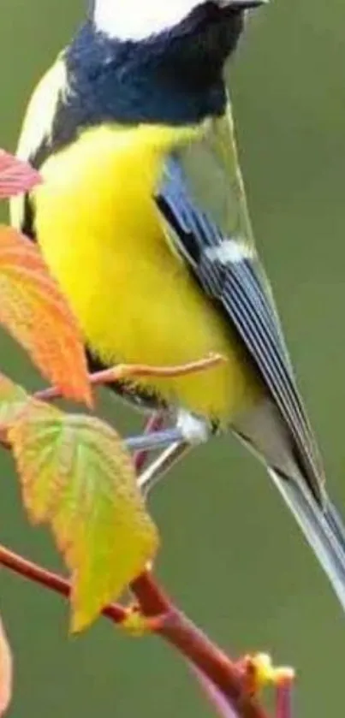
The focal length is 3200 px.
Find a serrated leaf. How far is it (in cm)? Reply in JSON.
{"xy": [84, 503], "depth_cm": 57.9}
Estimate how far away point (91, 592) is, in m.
0.586
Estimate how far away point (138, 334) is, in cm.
85.9
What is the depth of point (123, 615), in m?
0.613
